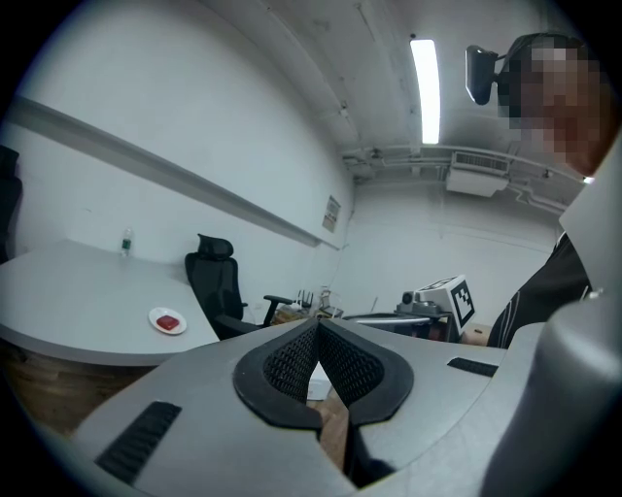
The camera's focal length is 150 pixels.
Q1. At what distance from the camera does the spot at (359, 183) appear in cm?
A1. 296 cm

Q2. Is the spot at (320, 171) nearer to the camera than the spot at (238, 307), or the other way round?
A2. the spot at (238, 307)

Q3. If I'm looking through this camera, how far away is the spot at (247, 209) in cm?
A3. 139 cm

